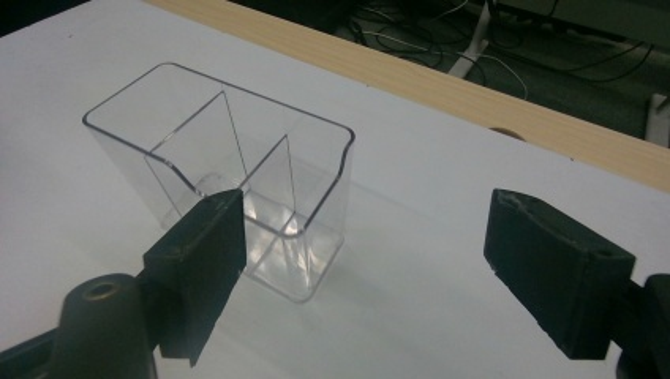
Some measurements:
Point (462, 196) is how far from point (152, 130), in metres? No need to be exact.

0.22

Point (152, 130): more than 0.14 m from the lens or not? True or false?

true

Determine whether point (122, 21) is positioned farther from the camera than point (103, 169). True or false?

true

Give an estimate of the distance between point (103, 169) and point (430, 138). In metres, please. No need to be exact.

0.28

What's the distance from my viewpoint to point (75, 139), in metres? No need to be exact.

0.30

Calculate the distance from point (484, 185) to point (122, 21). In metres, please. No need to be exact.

0.47

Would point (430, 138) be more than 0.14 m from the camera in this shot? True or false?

true

